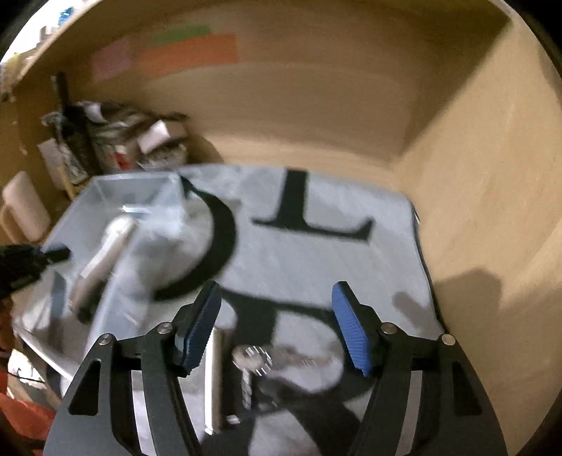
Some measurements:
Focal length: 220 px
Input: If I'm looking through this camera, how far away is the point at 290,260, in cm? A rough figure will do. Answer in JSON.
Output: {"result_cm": 26}
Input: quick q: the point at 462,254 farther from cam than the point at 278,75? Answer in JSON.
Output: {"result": false}
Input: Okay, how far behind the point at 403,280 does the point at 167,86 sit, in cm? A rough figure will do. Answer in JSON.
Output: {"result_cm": 9}
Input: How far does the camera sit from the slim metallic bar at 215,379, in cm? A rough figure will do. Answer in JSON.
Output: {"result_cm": 15}
